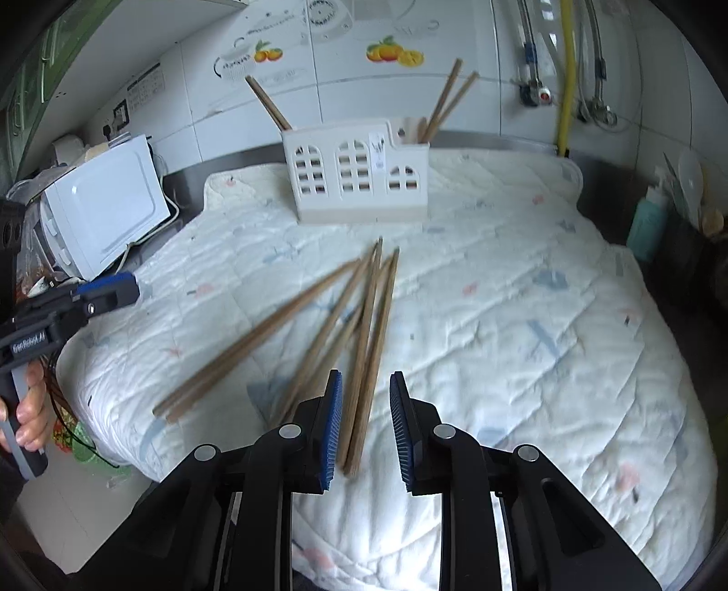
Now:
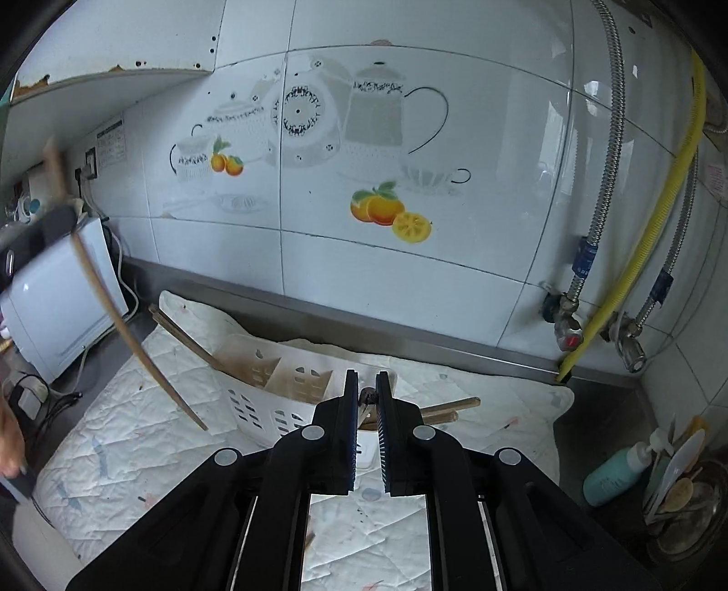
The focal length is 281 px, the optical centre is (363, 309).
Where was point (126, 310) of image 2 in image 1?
[168, 215]
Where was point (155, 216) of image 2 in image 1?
[199, 120]
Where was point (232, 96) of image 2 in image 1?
[267, 14]
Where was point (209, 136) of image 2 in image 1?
[250, 42]
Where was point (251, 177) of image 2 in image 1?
[289, 57]
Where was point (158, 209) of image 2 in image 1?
[203, 111]
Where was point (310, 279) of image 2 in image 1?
[344, 113]
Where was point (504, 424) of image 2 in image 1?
[532, 202]
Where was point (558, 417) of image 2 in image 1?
[577, 198]
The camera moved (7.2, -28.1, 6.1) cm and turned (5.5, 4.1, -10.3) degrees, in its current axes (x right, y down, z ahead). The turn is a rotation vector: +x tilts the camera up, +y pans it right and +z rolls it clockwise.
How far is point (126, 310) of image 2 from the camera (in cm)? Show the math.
Match in image 1: (168, 215)
Lens distortion: too large to triangulate
Depth by eye ≈ 49.3 cm
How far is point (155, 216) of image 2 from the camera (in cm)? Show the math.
Match in image 1: (199, 120)
Lens distortion: too large to triangulate
Depth by eye ≈ 41.8 cm
